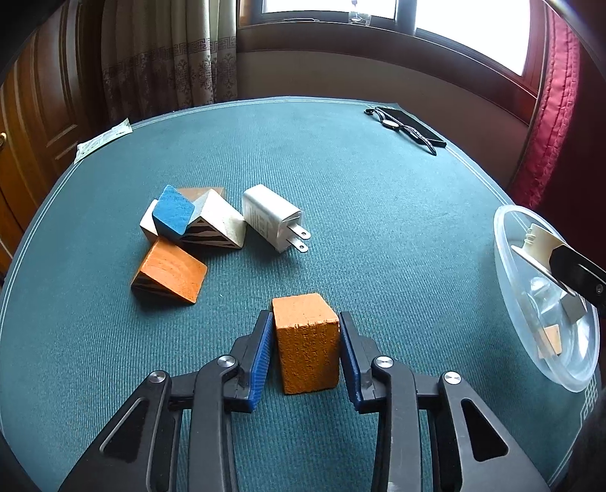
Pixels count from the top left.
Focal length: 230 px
distance from the blue block at (173,218) to the orange wedge at (171,271) is roughly 3 centimeters
The z-distance from the camera to the green bench at (379,212) is 20 centimeters.
The orange block at (306,341) lies at roughly 10 centimeters from the camera.
From the viewpoint of this photo, the point at (125,188) is 21 centimeters away.
From the lens, the orange wedge at (171,271) is about 13 centimeters away.
In camera coordinates, the white charger at (274,218) has a depth of 14 centimeters.
Measured point to point, the white charger at (274,218) and the striped cream wedge at (218,225) are 4 centimeters apart.
